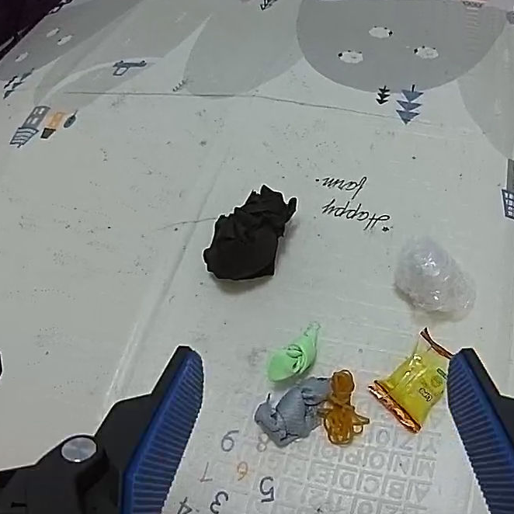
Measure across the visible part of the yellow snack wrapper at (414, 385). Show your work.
Actual size ≈ 8.1 cm
Opposite edges: (391, 411), (448, 351)
Size in pixels = √((448 − 391)² + (411 − 351)²) = 83 px
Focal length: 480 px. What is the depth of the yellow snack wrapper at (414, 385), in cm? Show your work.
Distance from the camera = focal length × actual size / size in pixels = 480 × 8.1 / 83 = 46.8 cm
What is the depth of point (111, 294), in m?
0.533
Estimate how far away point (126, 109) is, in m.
0.721
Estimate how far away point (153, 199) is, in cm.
60.7
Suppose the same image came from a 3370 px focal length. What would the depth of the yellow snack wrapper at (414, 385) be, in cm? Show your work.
Distance from the camera = focal length × actual size / size in pixels = 3370 × 8.1 / 83 = 328.9 cm
